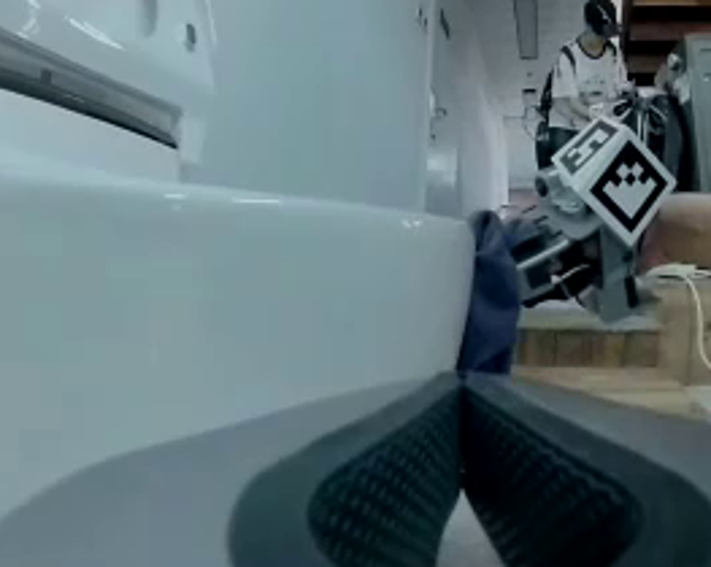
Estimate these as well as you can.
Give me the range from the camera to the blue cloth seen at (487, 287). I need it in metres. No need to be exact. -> 0.28 m
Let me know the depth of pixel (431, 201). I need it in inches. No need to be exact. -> 98 in
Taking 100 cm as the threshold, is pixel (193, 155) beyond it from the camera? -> no
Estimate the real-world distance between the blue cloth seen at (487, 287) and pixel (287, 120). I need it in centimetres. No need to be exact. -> 101 cm
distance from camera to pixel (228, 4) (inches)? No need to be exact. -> 32 in
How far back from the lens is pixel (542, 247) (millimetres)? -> 287 mm
